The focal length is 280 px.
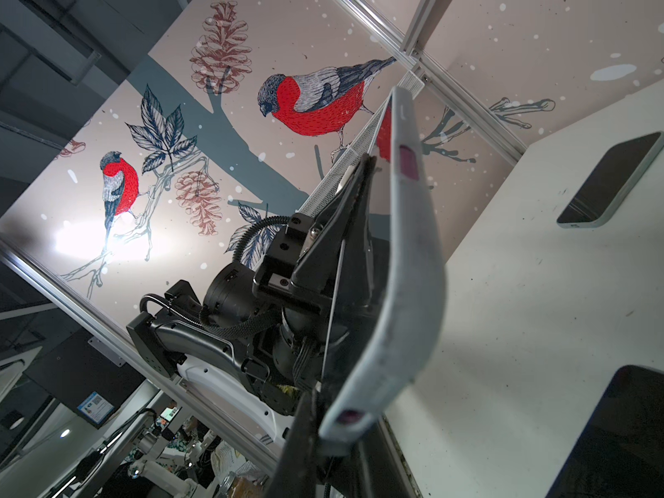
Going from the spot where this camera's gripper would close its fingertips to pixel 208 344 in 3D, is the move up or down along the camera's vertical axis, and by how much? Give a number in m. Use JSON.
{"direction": "down", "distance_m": 0.055}

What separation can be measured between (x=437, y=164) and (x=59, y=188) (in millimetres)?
993

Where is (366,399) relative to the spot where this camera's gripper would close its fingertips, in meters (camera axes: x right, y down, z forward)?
(0.008, -0.017, -0.032)

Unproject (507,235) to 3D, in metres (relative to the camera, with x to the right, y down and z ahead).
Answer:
(0.348, -0.026, 0.552)

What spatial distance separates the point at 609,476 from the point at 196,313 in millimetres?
433

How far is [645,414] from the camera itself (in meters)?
0.218

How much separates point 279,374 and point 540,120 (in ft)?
2.616

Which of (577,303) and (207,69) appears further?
(207,69)

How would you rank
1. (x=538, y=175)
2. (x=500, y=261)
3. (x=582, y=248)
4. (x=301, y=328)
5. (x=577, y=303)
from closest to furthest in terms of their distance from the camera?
(x=301, y=328) → (x=577, y=303) → (x=582, y=248) → (x=500, y=261) → (x=538, y=175)

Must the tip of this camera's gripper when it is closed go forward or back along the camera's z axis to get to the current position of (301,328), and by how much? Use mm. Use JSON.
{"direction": "forward", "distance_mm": 115}

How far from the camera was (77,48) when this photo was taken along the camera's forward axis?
6.211ft

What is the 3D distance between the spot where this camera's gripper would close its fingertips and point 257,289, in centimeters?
10.9

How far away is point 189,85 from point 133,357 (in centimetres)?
66.7

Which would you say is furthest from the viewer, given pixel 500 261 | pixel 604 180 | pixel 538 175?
pixel 538 175

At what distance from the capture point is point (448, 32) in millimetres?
665

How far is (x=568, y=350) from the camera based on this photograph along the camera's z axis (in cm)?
30.4

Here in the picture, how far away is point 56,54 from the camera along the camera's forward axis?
1.827 meters

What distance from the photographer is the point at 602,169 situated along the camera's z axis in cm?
41.7

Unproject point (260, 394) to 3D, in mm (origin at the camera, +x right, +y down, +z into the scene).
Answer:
(-74, 140, 293)

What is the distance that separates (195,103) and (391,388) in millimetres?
876

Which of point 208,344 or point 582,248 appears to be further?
point 582,248

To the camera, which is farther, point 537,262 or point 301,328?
point 537,262

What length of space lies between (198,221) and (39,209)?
38.5cm

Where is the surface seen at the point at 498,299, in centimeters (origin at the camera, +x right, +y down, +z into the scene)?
(27.1, 7.6, 45.5)

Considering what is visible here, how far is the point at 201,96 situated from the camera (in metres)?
0.746

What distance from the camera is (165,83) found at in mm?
739

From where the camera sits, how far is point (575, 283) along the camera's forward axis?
1.147 feet
